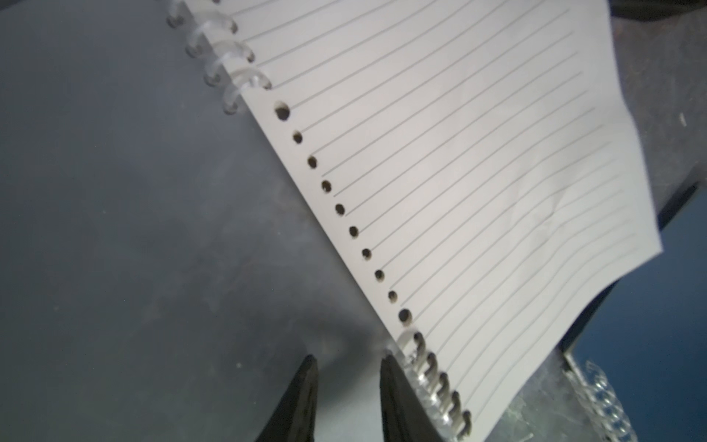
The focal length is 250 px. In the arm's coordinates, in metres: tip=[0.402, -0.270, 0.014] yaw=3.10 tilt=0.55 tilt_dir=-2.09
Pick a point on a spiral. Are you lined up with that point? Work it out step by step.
Spiral: pixel (440, 386)
Going straight down, the gripper lands at: (346, 354)
Gap right in the image ≈ 0.042 m
Gap up in the image ≈ -0.017 m
Image right, in the arm's axes = (cos(yaw), sin(yaw)) = (cos(3.10), sin(3.10)) = (-0.999, 0.042)
Image up, in the arm's axes = (-sin(yaw), cos(yaw)) = (-0.042, -0.999)
Move = gap right · image right + gap up · image up = 0.042 · (-0.999, 0.042) + (-0.017) · (-0.042, -0.999) = (-0.041, 0.019) m
Target = tip + move = (0.402, -0.270) + (-0.041, 0.019) = (0.361, -0.251) m
Distance to move = √((-0.041)² + 0.019²) = 0.045 m
Lined up (within 0.02 m)? 0.045 ≥ 0.02, so no
